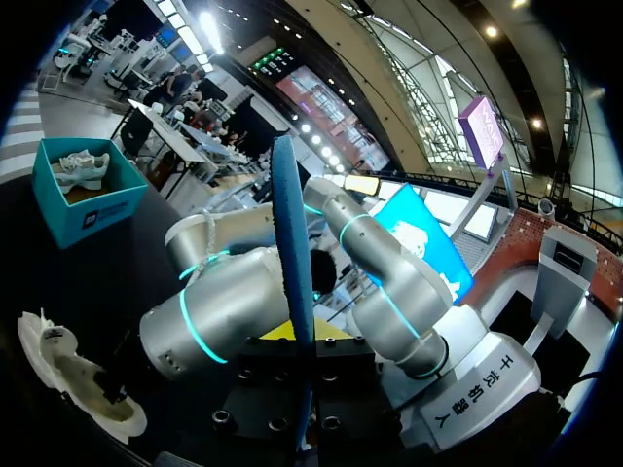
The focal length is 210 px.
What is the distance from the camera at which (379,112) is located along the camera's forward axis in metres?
4.85

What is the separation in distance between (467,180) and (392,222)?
3.57 meters

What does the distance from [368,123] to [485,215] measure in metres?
5.08

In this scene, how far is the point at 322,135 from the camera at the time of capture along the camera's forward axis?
622.2 centimetres

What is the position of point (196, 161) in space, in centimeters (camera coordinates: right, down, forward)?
(-119.3, -81.2, 182.1)

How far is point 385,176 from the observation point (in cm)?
571.3

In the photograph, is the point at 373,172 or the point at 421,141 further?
the point at 373,172

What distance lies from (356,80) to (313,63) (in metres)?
1.77

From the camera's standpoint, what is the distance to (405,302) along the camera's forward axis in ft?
0.93

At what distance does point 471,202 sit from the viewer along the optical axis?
5.003 ft

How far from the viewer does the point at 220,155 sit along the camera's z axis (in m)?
3.22

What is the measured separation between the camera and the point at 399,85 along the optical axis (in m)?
3.94

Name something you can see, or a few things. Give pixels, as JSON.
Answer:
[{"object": "insole", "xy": [293, 282]}]

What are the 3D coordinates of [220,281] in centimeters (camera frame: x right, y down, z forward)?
(-8.7, 4.2, 18.4)

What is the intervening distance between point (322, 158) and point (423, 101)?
3.74m

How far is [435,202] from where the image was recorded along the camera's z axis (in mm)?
3163

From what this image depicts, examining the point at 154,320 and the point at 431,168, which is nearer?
the point at 154,320

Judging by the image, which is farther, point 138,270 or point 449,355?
point 138,270
